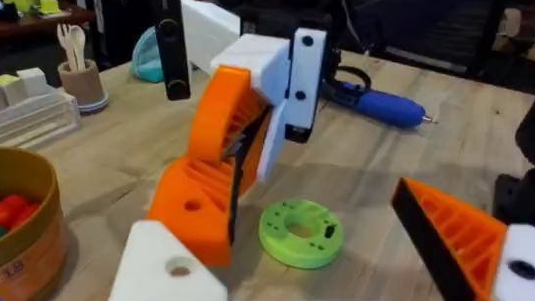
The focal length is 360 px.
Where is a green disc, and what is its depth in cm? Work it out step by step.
Position in the image: (305, 248)
Edges: (259, 233), (342, 233)
Span in the image = 342 - 259 = 83 px
Physical span ≈ 8.7 cm
Depth = focal length · physical span / span in the image = 360 · 8.7 / 83 = 37.7 cm
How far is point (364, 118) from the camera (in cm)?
62.7
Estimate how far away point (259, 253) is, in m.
0.37
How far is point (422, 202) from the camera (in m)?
0.15
